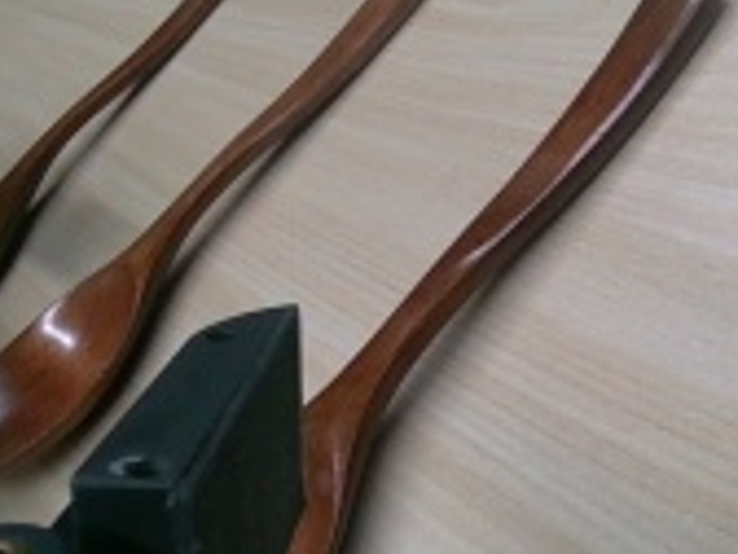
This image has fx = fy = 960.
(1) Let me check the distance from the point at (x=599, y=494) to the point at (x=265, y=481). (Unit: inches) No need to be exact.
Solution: 3 inches
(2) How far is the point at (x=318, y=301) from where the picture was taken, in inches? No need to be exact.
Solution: 8 inches
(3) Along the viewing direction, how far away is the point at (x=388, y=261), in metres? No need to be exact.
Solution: 0.20 metres
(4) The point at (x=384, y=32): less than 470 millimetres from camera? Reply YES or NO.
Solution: YES
